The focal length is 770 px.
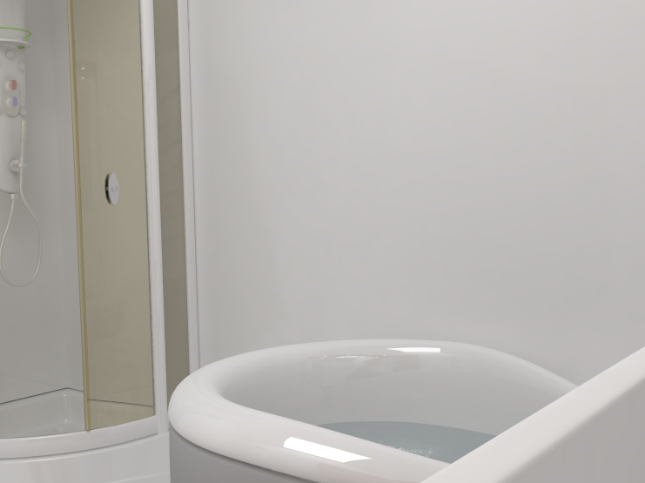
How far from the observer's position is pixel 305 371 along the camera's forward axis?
7.07 feet

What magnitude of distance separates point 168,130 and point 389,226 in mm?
932

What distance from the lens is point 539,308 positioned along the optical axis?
2.16 m

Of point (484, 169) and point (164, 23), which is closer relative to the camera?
point (484, 169)

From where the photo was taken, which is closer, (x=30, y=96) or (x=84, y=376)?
(x=84, y=376)

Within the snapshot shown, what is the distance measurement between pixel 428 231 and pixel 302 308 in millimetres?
565

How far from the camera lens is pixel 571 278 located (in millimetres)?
2097

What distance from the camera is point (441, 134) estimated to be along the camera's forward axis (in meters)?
2.31

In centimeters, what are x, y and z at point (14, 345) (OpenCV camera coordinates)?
(-132, 44, 328)

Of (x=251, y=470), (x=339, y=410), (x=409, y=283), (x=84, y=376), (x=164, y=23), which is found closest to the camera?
(x=251, y=470)

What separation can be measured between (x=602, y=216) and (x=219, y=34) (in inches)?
60.2

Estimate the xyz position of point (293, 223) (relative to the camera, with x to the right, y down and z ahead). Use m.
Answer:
(-0.10, -0.06, 2.67)

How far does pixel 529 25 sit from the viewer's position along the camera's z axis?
2.13 metres

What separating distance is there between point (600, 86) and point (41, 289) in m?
2.47

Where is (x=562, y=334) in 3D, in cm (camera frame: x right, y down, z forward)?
(66, 26, 212)

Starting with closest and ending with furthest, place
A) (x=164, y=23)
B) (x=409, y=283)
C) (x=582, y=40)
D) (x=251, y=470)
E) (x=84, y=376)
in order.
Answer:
(x=251, y=470)
(x=582, y=40)
(x=409, y=283)
(x=84, y=376)
(x=164, y=23)

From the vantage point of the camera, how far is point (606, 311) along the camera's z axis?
2046 millimetres

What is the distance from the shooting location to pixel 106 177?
260cm

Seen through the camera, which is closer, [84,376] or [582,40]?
[582,40]

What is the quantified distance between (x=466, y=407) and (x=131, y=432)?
122 cm

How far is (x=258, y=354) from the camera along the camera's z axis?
2.10 metres

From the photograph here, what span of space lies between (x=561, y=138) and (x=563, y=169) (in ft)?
0.27

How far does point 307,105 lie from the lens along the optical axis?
2.60 meters
